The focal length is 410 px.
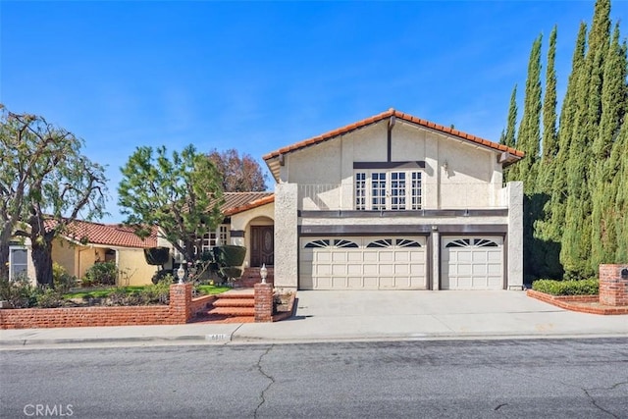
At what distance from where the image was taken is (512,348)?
7566 mm

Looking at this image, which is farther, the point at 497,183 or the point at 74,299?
the point at 497,183

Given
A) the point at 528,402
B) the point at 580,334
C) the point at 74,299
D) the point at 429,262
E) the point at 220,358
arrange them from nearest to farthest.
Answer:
the point at 528,402
the point at 220,358
the point at 580,334
the point at 74,299
the point at 429,262

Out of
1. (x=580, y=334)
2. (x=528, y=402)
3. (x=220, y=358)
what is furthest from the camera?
(x=580, y=334)

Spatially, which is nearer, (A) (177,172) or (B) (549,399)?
(B) (549,399)

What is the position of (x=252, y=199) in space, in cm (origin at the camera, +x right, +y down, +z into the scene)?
(-345, -55, 2292)

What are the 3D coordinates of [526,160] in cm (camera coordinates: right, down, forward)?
(1076, -249, 2066)

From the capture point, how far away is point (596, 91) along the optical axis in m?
15.8

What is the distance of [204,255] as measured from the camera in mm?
17172

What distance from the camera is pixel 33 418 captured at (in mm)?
4852

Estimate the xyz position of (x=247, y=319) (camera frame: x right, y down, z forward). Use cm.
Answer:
(-172, 285, 1059)

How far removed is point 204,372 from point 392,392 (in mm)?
2973

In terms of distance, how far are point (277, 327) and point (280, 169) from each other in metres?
8.35

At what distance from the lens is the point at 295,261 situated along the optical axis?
1524 centimetres

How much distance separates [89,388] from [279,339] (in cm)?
383

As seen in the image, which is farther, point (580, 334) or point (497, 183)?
point (497, 183)

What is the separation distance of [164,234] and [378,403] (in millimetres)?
13944

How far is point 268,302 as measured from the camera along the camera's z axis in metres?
10.2

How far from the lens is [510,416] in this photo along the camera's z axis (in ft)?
15.0

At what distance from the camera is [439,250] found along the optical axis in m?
15.3

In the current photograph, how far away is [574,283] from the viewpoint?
1259 centimetres

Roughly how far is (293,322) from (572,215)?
10.9 metres

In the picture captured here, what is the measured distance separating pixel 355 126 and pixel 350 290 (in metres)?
6.37
